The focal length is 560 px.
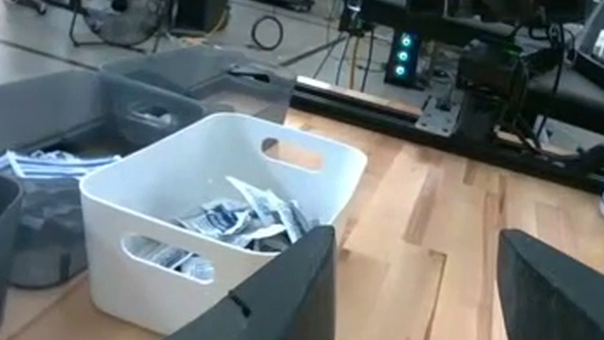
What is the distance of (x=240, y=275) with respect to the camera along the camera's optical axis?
32.4cm

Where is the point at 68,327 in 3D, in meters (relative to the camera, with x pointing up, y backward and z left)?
(-0.095, -0.361, 0.140)

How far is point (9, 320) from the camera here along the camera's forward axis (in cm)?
35.9

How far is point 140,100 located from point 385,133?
0.34 meters

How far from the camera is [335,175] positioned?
470 mm

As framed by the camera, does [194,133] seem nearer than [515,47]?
Yes

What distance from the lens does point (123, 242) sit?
34.7 centimetres

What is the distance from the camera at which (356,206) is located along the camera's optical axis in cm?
55.9

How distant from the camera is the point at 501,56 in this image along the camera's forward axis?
2.244ft

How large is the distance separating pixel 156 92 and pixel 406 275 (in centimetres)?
30.2

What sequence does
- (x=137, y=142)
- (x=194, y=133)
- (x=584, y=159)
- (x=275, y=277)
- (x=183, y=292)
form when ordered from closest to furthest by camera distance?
(x=275, y=277) < (x=183, y=292) < (x=194, y=133) < (x=137, y=142) < (x=584, y=159)

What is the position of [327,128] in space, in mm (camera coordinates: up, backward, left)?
(56, -752, -36)

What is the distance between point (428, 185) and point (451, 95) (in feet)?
0.60

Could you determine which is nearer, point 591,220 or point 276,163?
point 276,163

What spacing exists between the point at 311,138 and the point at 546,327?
402mm

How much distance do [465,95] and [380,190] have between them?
8.45 inches

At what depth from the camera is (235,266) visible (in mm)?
323

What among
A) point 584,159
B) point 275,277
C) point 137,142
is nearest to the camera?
point 275,277

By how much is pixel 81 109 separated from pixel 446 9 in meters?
0.38

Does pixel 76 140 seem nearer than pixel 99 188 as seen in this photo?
No

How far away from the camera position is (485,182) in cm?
66.9

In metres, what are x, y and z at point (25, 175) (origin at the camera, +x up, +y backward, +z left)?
(-0.003, -0.422, 0.194)

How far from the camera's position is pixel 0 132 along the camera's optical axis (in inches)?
18.20
